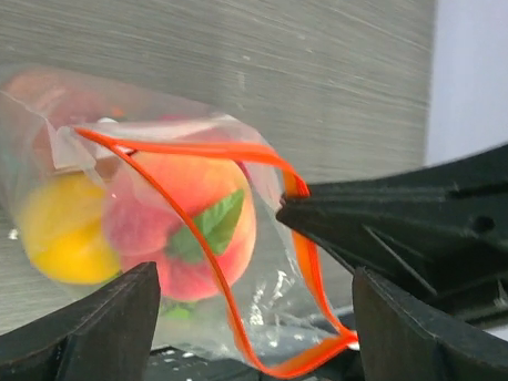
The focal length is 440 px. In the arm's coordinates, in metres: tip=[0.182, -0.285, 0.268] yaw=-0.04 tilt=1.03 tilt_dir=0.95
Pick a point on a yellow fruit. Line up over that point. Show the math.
Yellow fruit: pixel (59, 216)
Going straight down, the gripper lands at: (130, 247)
Error right in the image ~ -0.023 m
Error up in the image ~ 0.014 m
Image right, in the arm's axes = (cos(yaw), sin(yaw)) = (cos(-0.04), sin(-0.04)) = (0.999, -0.040)
Image up, in the arm's axes = (-sin(yaw), cos(yaw)) = (0.040, 0.999)
Move = error right * image right + error up * image up = -0.023 * (0.999, -0.040) + 0.014 * (0.040, 0.999) = (-0.022, 0.015) m
New position = tip + move = (0.182, -0.285) + (-0.022, 0.015) = (0.160, -0.270) m
Length of the move = sqrt((-0.022)**2 + 0.015**2) = 0.027 m
Lined up before the move (within 0.02 m)? 0.027 >= 0.02, so no
